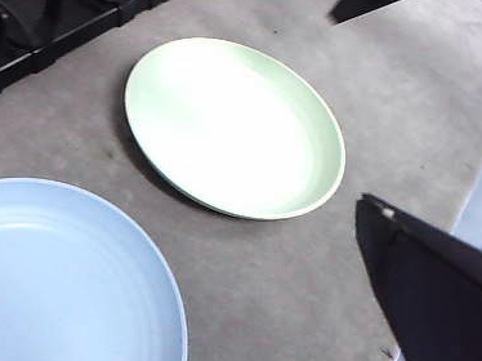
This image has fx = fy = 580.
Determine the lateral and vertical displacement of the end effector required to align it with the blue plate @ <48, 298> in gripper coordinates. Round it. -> left by 0.07 meters, then down by 0.18 meters
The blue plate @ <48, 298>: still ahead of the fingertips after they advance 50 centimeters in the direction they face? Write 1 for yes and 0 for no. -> 0
